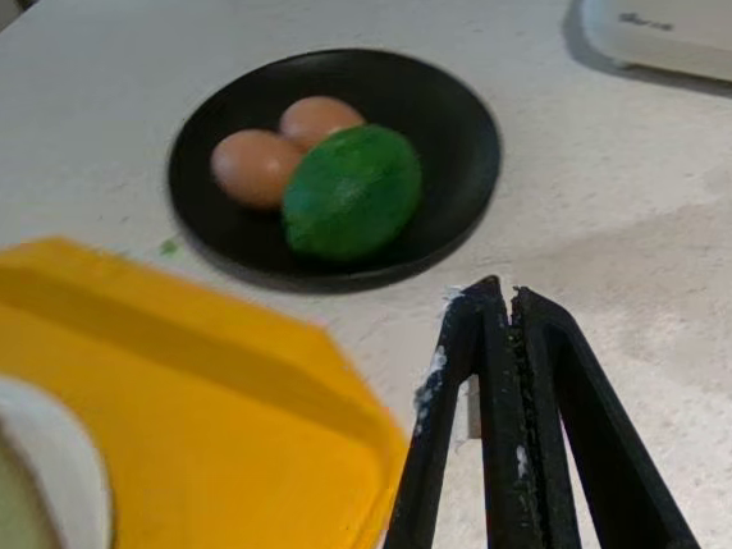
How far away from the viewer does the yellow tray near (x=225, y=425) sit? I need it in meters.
Approx. 0.410m
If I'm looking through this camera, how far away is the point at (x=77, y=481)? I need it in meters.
Approx. 0.402m
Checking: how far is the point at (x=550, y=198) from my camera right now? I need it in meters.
Approx. 0.491m
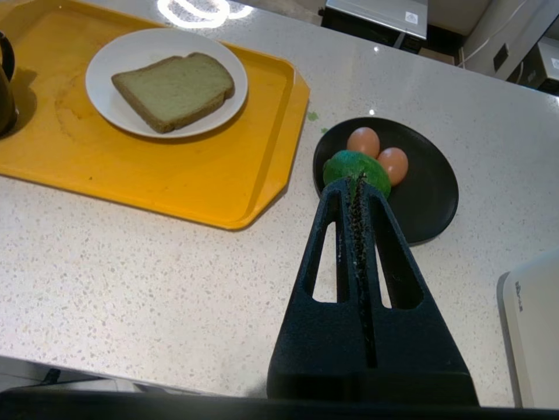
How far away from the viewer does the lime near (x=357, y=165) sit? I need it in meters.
Approx. 0.421m
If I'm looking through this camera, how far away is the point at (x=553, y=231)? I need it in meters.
Approx. 0.493m
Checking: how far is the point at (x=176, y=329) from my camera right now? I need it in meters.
Approx. 0.376m
